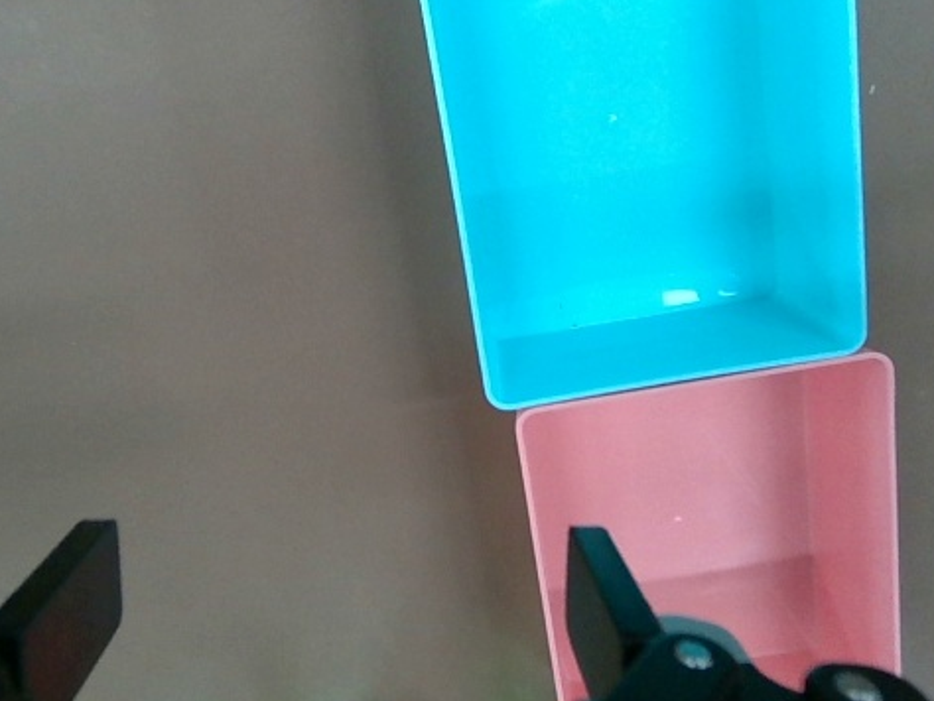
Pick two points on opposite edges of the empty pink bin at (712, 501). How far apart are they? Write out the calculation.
True size ≈ 26.2 cm
Edge pixels: (537, 566), (897, 510)
Size in pixels = √((897 − 537)² + (566 − 510)²) = 364 px
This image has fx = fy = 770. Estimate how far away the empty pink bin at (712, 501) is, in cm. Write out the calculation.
Distance from the camera = focal length × true size ÷ size in pixels = 770 × 26.2 ÷ 364 = 55.4 cm
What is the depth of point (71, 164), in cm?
55.1
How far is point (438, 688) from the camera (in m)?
0.650
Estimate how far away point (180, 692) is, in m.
0.657
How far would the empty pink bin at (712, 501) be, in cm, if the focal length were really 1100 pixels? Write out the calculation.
Distance from the camera = focal length × true size ÷ size in pixels = 1100 × 26.2 ÷ 364 = 79.2 cm
